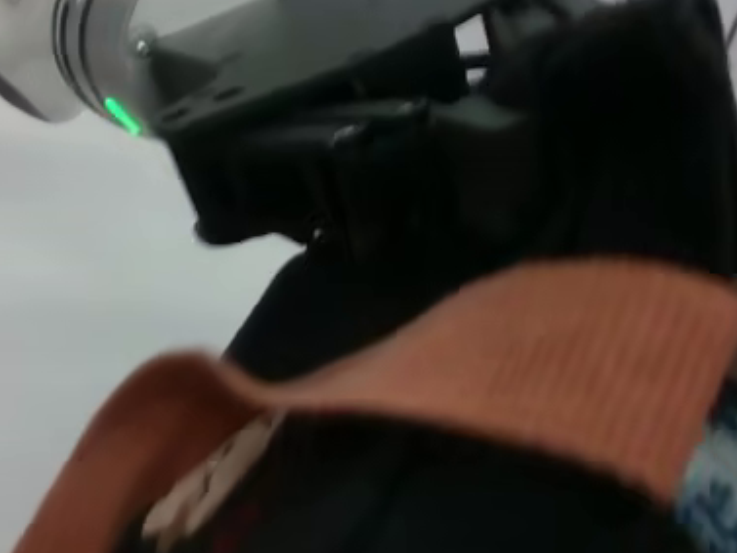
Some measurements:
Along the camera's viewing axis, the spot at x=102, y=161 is 71.9 cm out.
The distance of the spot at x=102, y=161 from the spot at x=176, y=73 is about 46.7 cm.
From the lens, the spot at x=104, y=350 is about 56.8 cm away.
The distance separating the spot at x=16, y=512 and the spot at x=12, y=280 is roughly 16.2 cm.
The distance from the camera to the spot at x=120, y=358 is 56.7 cm.
